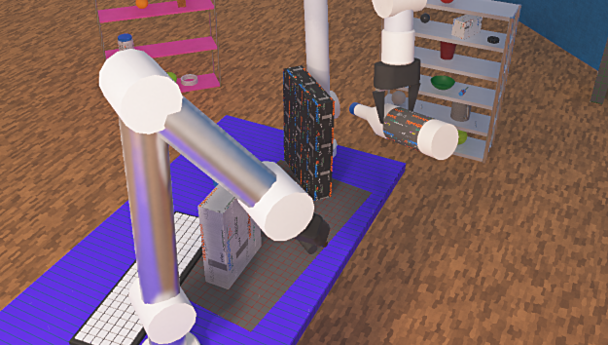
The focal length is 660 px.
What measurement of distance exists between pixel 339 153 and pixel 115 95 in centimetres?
103.9

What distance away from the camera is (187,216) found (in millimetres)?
1612

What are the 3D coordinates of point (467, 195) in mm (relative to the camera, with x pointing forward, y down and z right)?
(2806, 96, 690)

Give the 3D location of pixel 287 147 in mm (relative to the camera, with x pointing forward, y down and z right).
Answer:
(1791, -68, -45)

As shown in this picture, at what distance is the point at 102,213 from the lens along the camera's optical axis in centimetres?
268.2

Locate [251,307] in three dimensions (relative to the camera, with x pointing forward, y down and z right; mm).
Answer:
(1398, 284, -111)

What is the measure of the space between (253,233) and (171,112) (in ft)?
1.98

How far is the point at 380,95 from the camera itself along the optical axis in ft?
4.61

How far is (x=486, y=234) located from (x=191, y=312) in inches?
67.10

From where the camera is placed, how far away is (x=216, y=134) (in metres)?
0.97

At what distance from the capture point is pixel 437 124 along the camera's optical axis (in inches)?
52.65

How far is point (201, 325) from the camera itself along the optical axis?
53.49 inches

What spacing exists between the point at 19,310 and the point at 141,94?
735 millimetres

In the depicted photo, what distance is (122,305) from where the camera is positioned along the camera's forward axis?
4.513ft

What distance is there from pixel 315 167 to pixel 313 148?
0.186ft

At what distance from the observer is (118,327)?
1.33 m

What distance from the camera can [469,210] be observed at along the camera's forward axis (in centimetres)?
272.1

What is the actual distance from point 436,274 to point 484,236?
30.8cm
